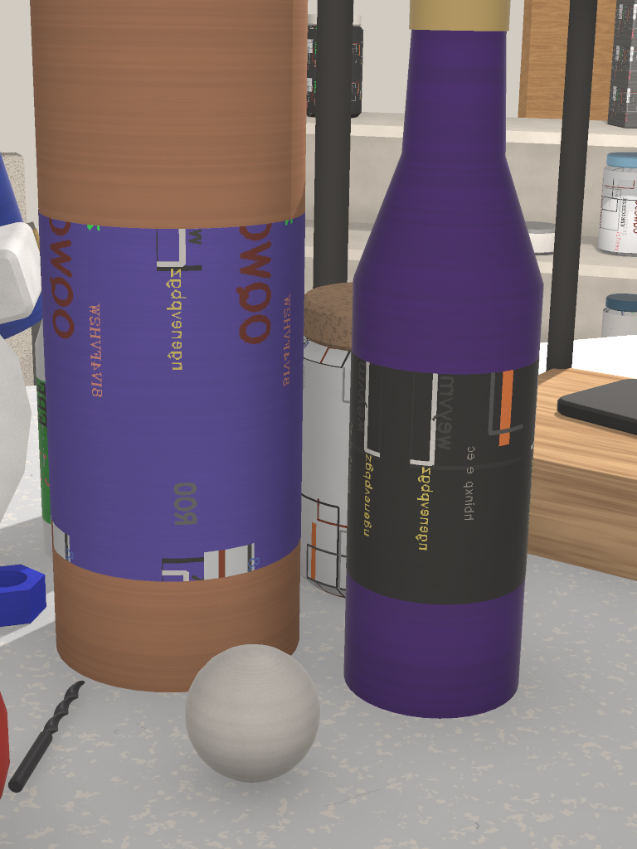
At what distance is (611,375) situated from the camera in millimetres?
810

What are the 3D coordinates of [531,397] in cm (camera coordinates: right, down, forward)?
(6.7, -0.8, 43.2)

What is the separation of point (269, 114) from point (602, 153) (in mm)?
1647

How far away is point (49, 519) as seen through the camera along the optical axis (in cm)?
56.8

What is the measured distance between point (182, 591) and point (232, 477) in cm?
4.2

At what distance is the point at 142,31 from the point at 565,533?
281 millimetres

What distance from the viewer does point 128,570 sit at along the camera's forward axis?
0.450 m

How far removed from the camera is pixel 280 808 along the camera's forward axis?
0.394 meters

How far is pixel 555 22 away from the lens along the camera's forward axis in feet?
10.480

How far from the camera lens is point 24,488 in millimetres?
655

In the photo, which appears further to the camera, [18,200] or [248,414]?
[18,200]

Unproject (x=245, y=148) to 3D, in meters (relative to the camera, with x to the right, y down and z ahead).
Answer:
(-0.022, -0.084, 0.418)

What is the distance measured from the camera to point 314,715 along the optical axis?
0.400 m

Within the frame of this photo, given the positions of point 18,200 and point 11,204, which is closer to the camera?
point 11,204

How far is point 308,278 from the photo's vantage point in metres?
2.168

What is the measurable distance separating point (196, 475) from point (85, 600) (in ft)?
0.202

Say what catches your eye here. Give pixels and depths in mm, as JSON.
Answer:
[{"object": "bottle", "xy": [444, 390], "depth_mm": 416}]

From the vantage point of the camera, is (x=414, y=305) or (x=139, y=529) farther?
(x=139, y=529)
